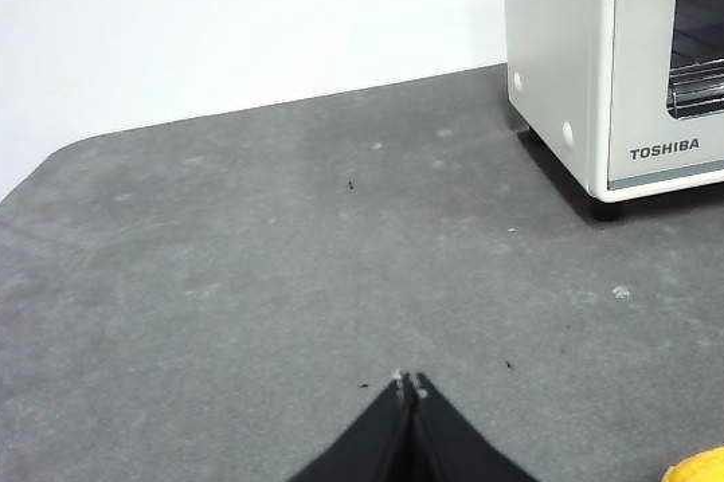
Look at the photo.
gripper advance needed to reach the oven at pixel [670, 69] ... 9.7 inches
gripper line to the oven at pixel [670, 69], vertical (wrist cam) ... 2.2 inches up
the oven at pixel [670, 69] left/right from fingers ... 5.5 inches right
